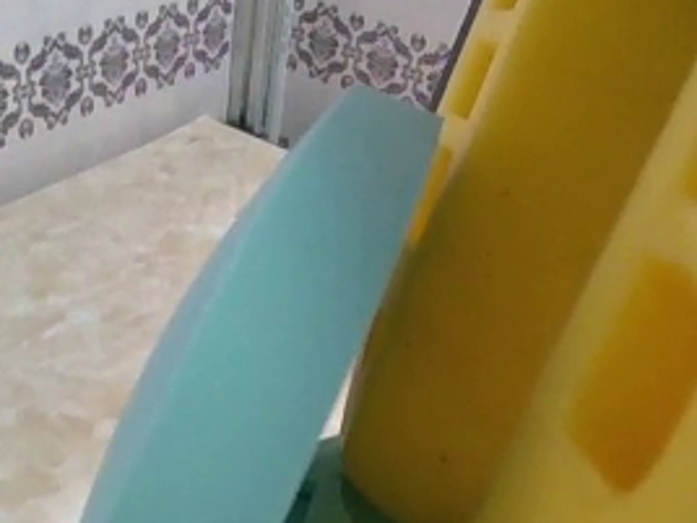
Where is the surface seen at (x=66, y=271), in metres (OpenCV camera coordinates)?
(-0.182, 0.008, 0.681)

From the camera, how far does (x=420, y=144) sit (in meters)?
0.07

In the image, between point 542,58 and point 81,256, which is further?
point 81,256

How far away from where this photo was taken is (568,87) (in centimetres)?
8.8

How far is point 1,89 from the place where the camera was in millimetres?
724

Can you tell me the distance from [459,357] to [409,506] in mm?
14

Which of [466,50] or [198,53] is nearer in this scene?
[466,50]

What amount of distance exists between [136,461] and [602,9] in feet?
0.18

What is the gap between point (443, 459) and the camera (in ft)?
0.30

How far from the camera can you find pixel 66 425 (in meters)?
0.56

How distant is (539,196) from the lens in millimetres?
89

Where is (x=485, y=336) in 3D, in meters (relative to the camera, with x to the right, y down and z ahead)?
(0.012, 0.007, 0.091)

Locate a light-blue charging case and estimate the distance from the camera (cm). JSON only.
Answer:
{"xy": [253, 461], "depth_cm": 6.0}

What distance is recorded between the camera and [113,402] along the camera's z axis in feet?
1.89

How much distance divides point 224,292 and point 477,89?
4.7cm

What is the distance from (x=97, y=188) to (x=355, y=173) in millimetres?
736

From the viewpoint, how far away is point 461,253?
0.293 ft

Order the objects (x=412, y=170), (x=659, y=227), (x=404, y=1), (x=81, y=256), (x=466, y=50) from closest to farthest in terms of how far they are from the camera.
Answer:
(x=659, y=227), (x=412, y=170), (x=466, y=50), (x=81, y=256), (x=404, y=1)
